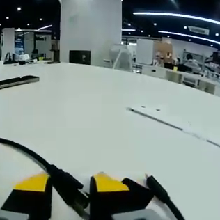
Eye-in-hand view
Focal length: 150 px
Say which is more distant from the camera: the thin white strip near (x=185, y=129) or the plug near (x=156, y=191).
the thin white strip
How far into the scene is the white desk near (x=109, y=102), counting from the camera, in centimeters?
32.8 centimeters
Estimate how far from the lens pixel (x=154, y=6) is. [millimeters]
3582 millimeters
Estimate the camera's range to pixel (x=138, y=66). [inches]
87.0 inches
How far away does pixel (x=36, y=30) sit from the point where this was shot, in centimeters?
458.9 centimeters
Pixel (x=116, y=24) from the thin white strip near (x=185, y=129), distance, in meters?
3.089 meters
